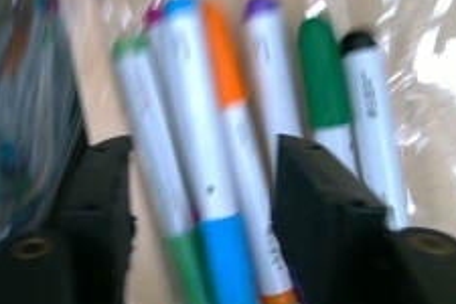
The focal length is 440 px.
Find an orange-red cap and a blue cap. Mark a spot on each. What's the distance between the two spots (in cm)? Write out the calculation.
Orange-red cap: at (223, 53), depth ≈ 18.4 cm
Blue cap: at (228, 256), depth ≈ 18.3 cm
Gap across the image ≈ 8.4 cm
Depth gap = 18.4 - 18.3 = 0.1 cm
Straight-line distance = √(gap across the image² + depth gap²) = √(8.4² + 0.1²) = 8.4 cm
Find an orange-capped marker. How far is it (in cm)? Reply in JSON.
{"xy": [240, 132], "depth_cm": 18.4}
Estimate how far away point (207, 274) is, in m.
0.190
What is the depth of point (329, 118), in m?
0.177
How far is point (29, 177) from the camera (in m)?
0.228
